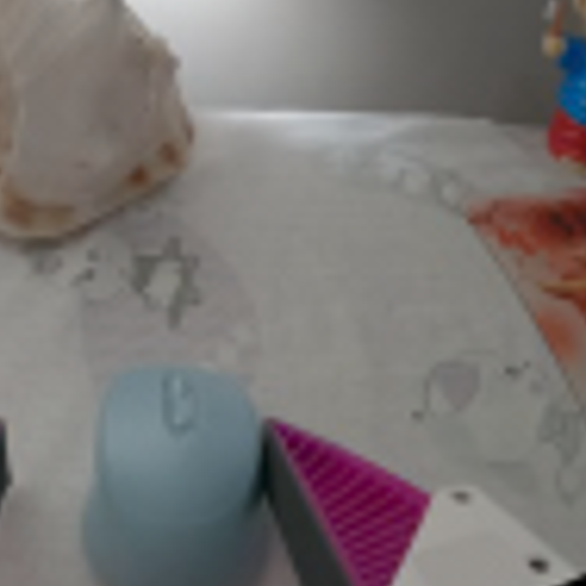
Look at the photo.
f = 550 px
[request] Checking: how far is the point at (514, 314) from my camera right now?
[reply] 0.307 m.
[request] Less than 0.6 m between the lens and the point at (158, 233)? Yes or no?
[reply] Yes.
